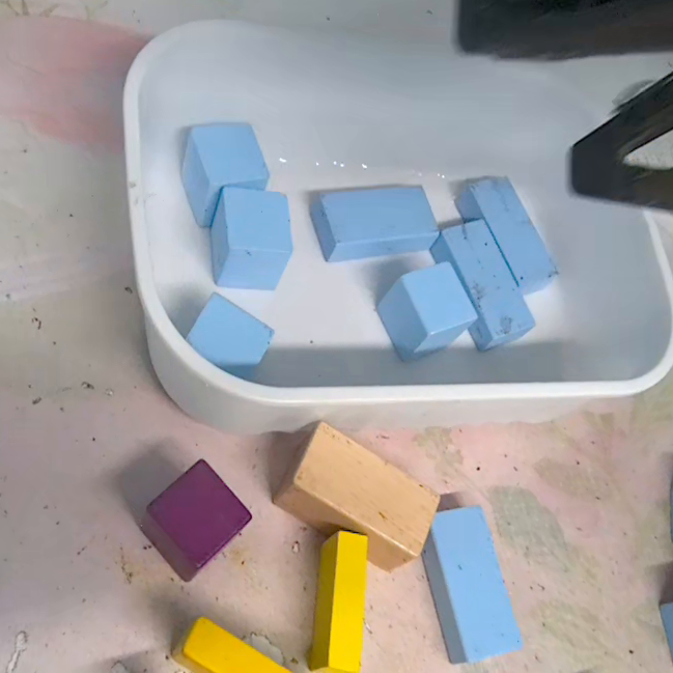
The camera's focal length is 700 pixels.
Input: For grasp planning: is the width of the wooden block at pixel [344, 488] less than 5.4 cm? (Y/N)
Output: Y
Input: Using the wrist camera's axes, express the position of the white tray at pixel [364, 112] relative to the blue block at pixel [461, 561] as left/right, up/down and forward/back distances. Use centimetres.
Output: Left 3.7 cm, up 20.3 cm, forward 5.0 cm
Input: camera fixed. does the purple cube at pixel [192, 523] move left or right to get centred horizontally?
Output: Right
Input: In relation to the wooden block at pixel [344, 488], is the blue block at pixel [461, 561] right or left in the image?
Output: Right
Input: Down or up: in the picture, where is the wooden block at pixel [344, 488] compared with the white tray at pixel [364, 112]?
Output: Down
Input: Is the purple cube at pixel [192, 523] wider than 5 cm across? (Y/N)
Output: N
